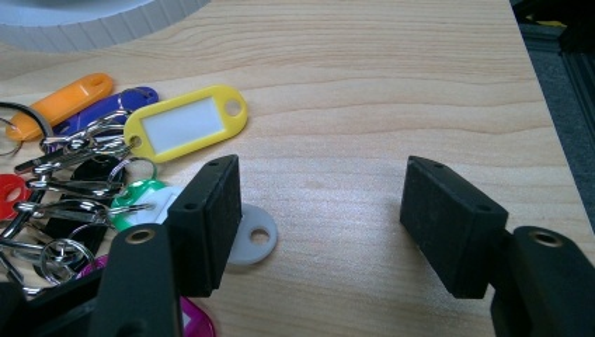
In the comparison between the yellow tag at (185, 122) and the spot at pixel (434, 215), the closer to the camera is the spot at pixel (434, 215).
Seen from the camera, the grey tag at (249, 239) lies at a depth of 0.10 metres.
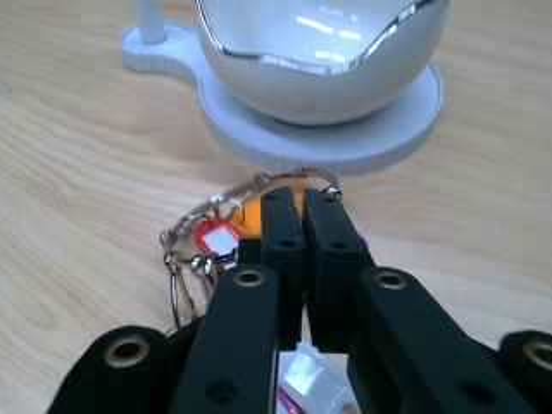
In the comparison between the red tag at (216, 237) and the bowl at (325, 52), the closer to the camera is the red tag.
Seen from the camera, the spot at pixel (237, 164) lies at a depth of 0.23 metres.
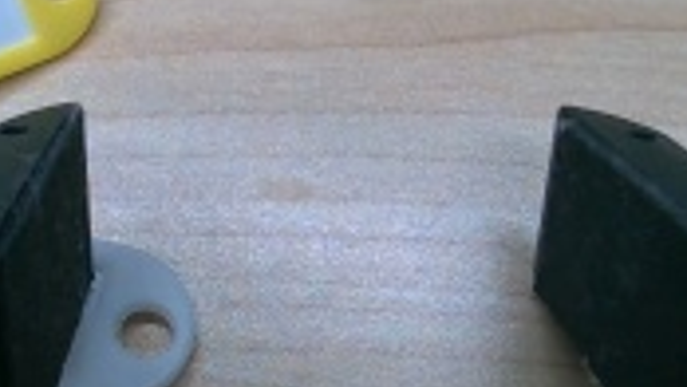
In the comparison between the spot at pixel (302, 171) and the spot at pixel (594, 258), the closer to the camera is the spot at pixel (594, 258).
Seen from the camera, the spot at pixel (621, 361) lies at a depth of 0.08 metres.
